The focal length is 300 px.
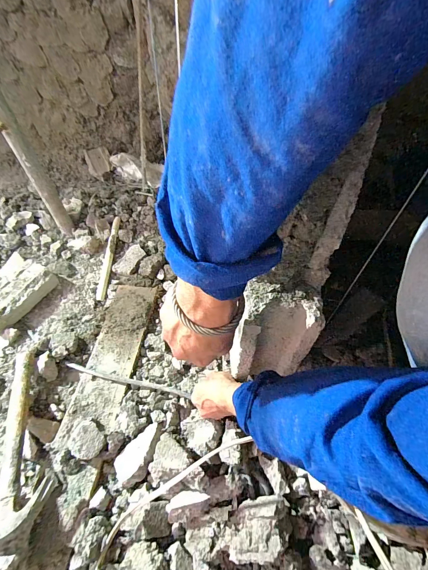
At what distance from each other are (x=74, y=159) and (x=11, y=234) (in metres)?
0.37

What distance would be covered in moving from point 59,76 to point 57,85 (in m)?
0.03

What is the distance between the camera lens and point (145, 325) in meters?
0.66

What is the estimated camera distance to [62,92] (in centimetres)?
92.2

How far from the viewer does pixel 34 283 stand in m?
0.70

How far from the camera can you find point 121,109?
3.151ft

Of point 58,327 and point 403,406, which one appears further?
point 58,327

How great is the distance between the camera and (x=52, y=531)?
0.43m

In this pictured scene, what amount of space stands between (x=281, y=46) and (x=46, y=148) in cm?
120.0

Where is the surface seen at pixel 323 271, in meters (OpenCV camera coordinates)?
(0.120, -0.014, 0.336)

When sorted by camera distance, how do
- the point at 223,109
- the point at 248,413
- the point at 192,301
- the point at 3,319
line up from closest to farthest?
the point at 223,109, the point at 192,301, the point at 248,413, the point at 3,319

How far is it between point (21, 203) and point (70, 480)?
805mm

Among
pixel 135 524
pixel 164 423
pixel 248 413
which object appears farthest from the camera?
pixel 164 423

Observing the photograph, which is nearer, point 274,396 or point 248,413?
point 274,396

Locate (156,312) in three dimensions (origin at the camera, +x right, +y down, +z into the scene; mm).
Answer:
(-136, 66, 690)

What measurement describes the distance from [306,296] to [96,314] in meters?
0.53

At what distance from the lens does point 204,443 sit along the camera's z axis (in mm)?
467

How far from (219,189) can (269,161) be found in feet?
0.10

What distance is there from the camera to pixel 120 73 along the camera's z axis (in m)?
0.88

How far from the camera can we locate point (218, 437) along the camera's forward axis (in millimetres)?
471

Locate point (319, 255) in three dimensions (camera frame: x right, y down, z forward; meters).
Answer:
(0.110, -0.031, 0.319)

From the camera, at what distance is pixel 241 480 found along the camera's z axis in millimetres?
440

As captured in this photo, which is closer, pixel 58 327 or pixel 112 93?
pixel 58 327
